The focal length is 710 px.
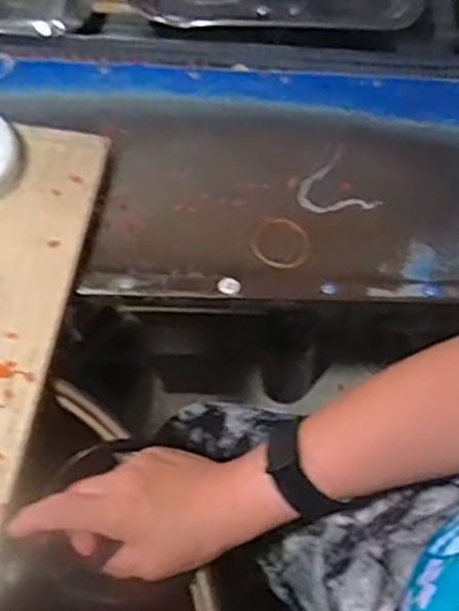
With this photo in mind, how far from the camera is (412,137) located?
2.117 ft

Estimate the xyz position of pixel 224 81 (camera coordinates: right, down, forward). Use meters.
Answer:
(-0.003, -0.212, 0.682)

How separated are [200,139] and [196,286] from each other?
16.4cm

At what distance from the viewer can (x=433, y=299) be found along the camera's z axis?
0.557m

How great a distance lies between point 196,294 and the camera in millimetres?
560

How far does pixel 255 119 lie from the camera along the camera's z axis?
25.90 inches

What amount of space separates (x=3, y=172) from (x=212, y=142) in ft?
0.595

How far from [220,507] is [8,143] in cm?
34.4

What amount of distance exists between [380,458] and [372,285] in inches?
7.88

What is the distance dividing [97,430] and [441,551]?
284 millimetres

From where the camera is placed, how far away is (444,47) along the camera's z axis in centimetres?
68.8

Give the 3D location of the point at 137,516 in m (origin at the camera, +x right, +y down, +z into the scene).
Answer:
(-0.055, 0.128, 0.431)

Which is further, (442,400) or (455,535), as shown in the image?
(442,400)

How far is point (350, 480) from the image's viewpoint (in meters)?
0.403

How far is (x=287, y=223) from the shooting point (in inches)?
23.53

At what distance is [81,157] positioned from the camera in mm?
605

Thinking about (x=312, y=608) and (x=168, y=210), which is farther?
(x=168, y=210)

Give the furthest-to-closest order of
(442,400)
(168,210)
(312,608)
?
(168,210) → (312,608) → (442,400)

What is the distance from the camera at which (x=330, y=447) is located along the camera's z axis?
1.310ft

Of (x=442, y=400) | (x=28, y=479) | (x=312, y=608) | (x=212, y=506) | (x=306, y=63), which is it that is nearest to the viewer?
(x=442, y=400)

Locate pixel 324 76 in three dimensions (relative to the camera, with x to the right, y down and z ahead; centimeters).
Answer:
(9.3, -22.0, 68.4)

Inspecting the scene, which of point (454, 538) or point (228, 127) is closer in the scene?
point (454, 538)

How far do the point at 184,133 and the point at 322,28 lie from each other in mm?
158
